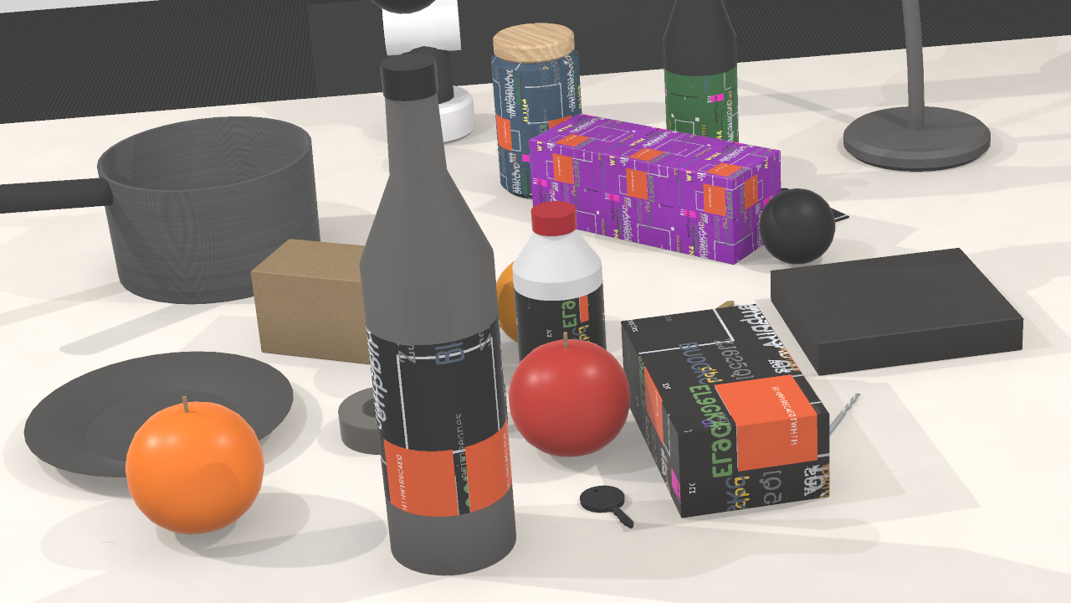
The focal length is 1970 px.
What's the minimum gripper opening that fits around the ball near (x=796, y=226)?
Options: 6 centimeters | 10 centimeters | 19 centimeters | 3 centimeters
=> 6 centimeters
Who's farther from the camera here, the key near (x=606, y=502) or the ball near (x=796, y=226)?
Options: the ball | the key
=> the ball
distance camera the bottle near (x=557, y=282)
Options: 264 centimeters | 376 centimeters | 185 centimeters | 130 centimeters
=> 130 centimeters
